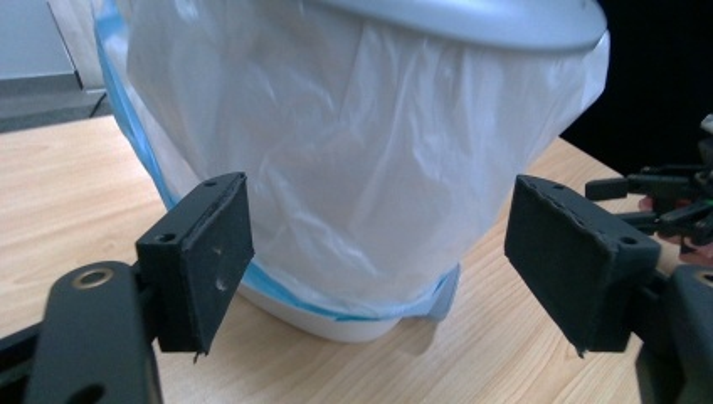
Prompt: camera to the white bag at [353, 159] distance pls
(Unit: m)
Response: 0.149

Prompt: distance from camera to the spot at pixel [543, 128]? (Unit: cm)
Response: 15.5

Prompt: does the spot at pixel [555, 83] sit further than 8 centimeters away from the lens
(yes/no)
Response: Yes

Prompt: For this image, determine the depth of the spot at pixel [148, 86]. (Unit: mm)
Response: 161

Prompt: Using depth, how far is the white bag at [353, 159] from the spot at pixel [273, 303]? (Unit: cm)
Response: 16.8

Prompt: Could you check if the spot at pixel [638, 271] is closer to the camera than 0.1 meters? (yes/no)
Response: Yes

